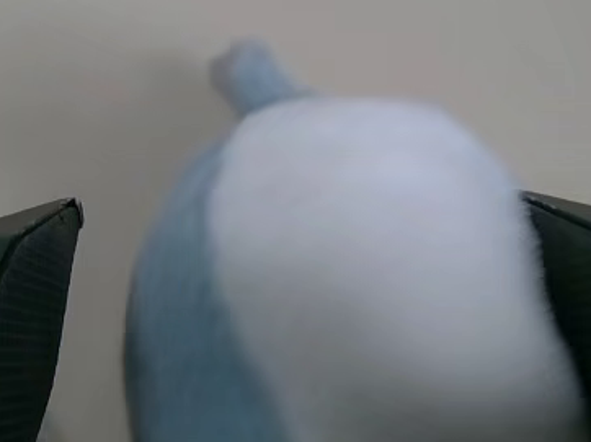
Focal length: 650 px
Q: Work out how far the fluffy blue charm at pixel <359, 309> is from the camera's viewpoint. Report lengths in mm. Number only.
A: 78
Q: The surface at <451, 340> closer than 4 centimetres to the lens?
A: no
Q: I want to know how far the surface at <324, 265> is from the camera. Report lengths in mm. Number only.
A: 80
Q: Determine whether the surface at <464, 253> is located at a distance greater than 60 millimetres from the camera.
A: yes
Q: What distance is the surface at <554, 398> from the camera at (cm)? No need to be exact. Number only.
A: 8
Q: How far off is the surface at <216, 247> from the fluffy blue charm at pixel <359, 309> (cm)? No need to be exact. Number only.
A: 2
